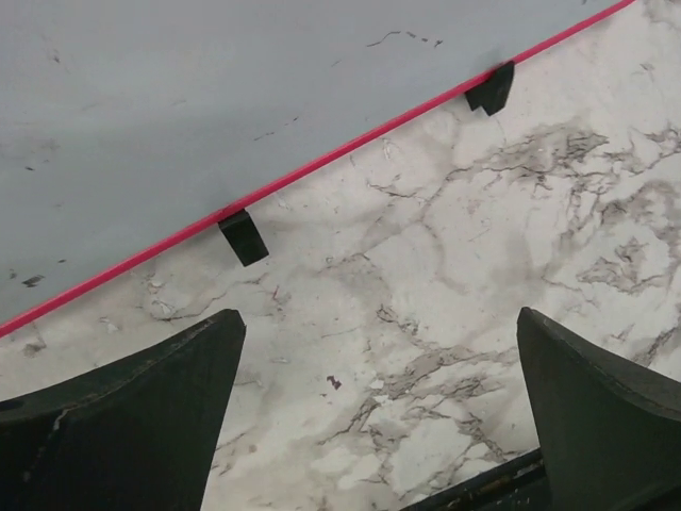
Operator: Along the approach vector, what's the offset from the TCP to the whiteboard at (138, 106) in m?
Robot: 0.041 m
Operator: Is the whiteboard at (138, 106) located at the right of the gripper, in this picture? Yes or no?
Robot: No
